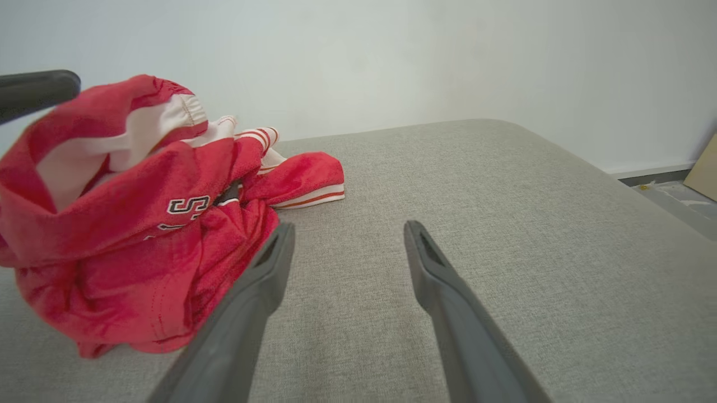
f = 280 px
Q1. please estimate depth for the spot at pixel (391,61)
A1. 0.542 metres

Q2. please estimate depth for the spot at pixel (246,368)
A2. 0.067 metres

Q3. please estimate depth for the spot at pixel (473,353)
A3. 0.064 metres

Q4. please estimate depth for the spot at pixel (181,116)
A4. 0.180 metres

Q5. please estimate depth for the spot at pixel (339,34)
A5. 0.507 metres

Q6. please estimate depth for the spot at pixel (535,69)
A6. 0.573 metres

